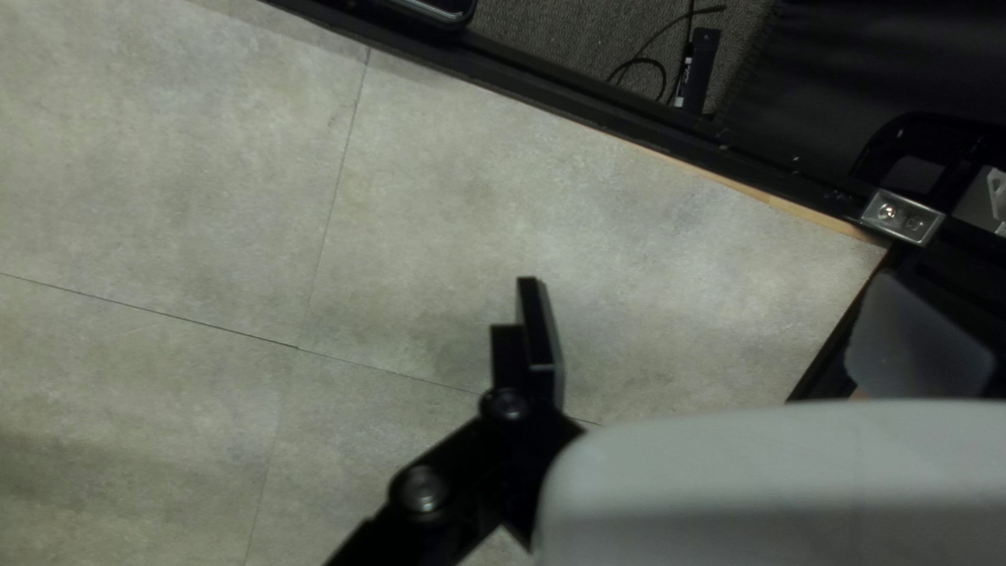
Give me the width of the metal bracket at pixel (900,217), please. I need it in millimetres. 21
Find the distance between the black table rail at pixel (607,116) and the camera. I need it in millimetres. 277
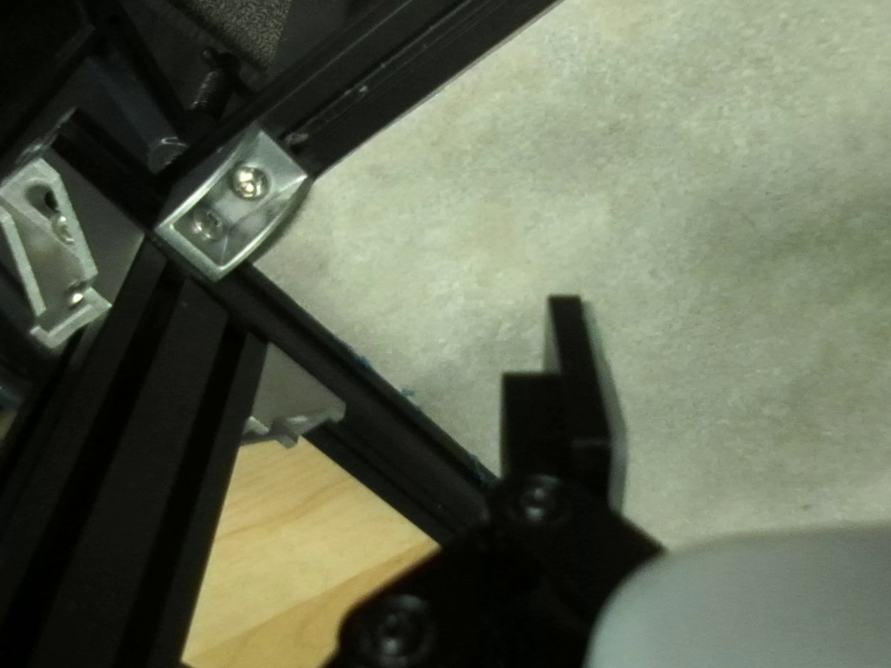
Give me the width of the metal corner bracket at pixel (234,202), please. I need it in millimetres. 20
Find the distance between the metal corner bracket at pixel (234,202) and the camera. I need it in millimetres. 226
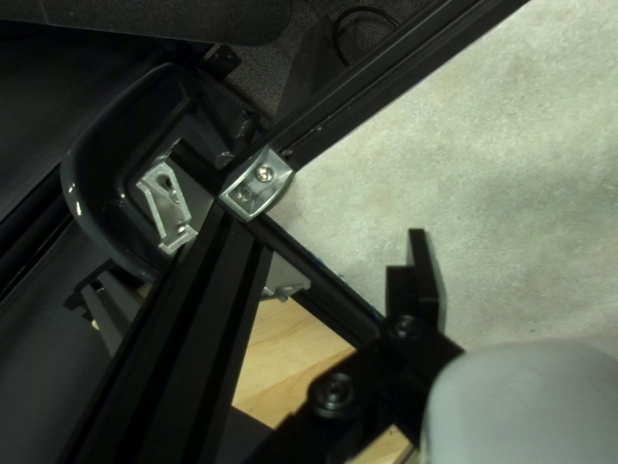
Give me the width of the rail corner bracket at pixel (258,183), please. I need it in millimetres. 20
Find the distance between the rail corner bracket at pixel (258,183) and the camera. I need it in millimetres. 227
